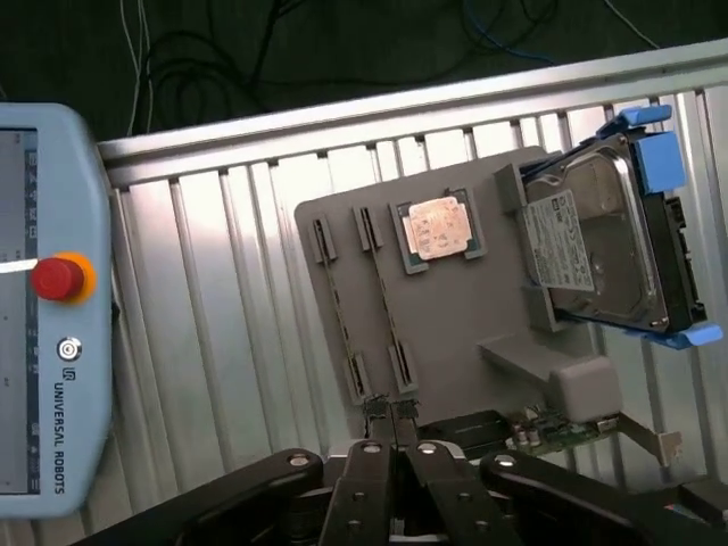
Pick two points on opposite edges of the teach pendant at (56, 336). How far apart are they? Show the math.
True size ≈ 29.1 cm
Opposite edges: (56, 104), (56, 516)
Size in pixels = 516 − 104 = 412 px
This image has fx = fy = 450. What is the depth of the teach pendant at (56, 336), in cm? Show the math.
Depth = focal length × true size ÷ size in pixels = 450 × 29.1 ÷ 412 = 31.8 cm
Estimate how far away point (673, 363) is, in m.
0.372
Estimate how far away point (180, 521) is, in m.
0.080
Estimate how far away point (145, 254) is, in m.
0.352
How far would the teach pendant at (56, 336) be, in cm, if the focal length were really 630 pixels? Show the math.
Depth = focal length × true size ÷ size in pixels = 630 × 29.1 ÷ 412 = 44.5 cm
